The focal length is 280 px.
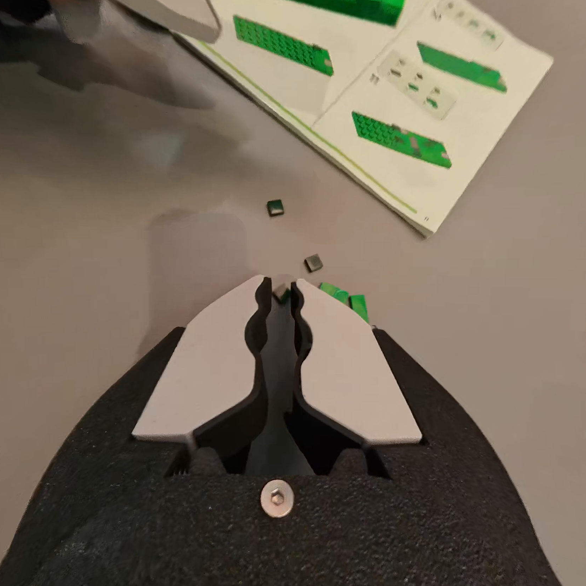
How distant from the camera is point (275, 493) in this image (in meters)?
0.050

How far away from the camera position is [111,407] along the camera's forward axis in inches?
2.59

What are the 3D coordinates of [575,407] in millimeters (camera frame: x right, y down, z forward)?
(160, 66, 168)

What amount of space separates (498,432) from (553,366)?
0.054 meters

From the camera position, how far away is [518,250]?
7.28 inches

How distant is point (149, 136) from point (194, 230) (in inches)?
2.37

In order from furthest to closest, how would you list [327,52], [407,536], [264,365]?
[327,52] > [264,365] > [407,536]

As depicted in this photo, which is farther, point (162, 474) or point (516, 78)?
point (516, 78)

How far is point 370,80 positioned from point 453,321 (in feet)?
0.526

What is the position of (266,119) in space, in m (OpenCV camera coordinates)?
(-0.017, -0.104, 0.174)

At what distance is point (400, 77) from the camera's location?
0.643 ft

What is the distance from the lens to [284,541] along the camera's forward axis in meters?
0.043

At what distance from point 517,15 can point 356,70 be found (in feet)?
0.491

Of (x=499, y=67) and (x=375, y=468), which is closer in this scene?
(x=375, y=468)

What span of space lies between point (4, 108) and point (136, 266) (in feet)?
0.363

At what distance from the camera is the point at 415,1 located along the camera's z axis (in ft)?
0.700

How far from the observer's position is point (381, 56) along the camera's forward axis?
0.197 metres

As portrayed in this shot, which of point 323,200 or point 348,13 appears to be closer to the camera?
point 348,13

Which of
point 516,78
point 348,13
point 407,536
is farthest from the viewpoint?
point 516,78

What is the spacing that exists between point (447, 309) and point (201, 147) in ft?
0.553

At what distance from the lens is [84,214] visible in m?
0.142

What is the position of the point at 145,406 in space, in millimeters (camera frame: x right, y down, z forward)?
(-36, 28, 67)

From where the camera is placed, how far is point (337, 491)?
4.9cm
